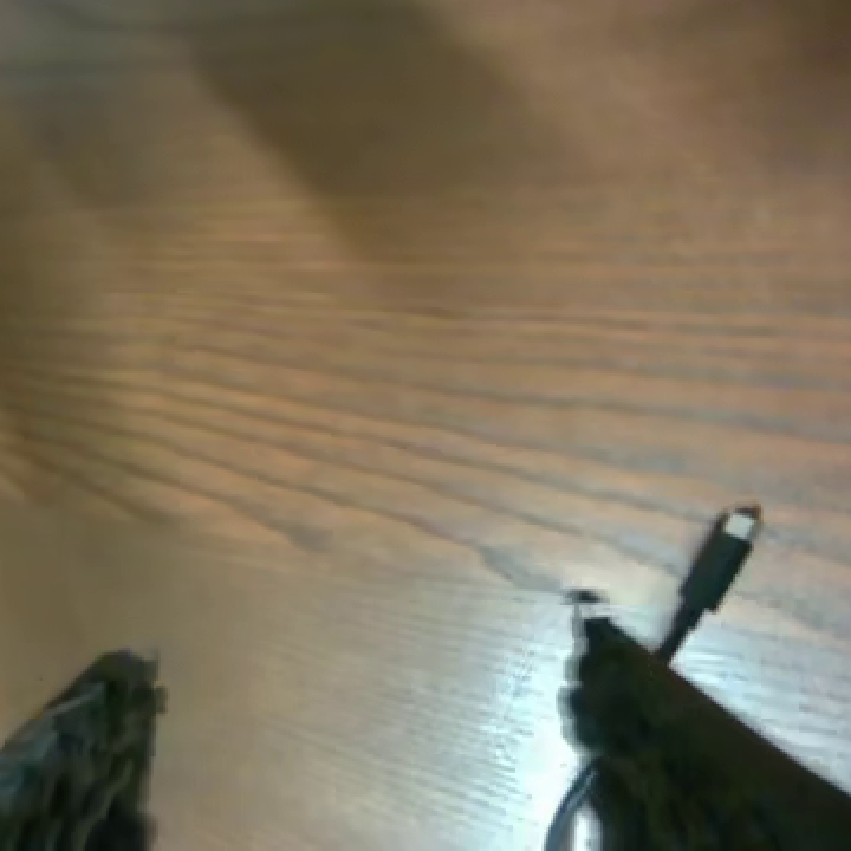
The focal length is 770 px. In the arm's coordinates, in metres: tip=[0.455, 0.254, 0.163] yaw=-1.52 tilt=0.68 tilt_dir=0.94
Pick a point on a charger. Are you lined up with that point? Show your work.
Charger: at (724, 549)
Spot straight below the gripper: (628, 525)
Gap right in the picture: about 0.027 m
Gap up in the picture: about -0.004 m
Picture right, in the arm's axes = (cos(yaw), sin(yaw)) = (cos(-1.52), sin(-1.52)) = (0.051, -0.999)
Picture up, in the arm's axes = (-sin(yaw), cos(yaw)) = (0.999, 0.051)
Move = gap right * picture right + gap up * picture up = 0.027 * (0.051, -0.999) + (-0.004) * (0.999, 0.051) = (-0.003, -0.027) m
New position = tip + move = (0.455, 0.254) + (-0.003, -0.027) = (0.452, 0.227) m
Distance to move = sqrt((-0.003)^2 + (-0.027)^2) = 0.027 m
Lined up (within 0.02 m)? 0.027 >= 0.02, so no
